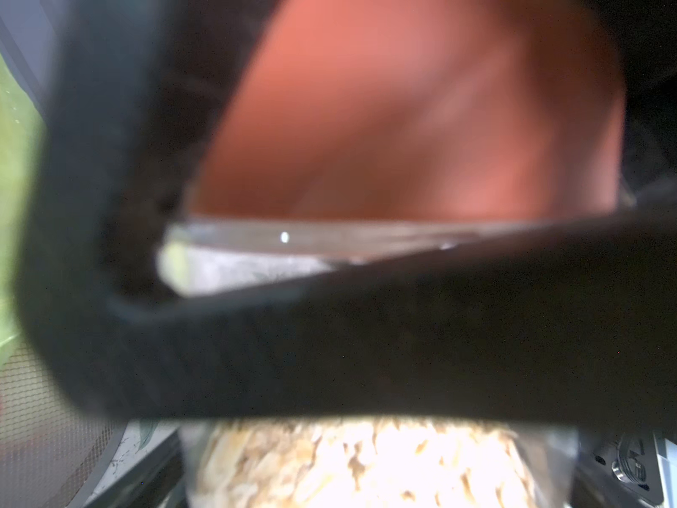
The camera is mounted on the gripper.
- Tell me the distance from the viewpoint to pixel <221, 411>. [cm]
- around 4.4 centimetres
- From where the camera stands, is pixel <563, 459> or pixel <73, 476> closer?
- pixel <563, 459>
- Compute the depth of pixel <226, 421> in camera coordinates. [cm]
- around 4.4 centimetres
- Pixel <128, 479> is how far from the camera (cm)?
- around 6.7 centimetres
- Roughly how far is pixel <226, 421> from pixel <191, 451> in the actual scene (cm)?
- around 3.4 centimetres
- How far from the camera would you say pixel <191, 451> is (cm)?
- around 6.8 centimetres
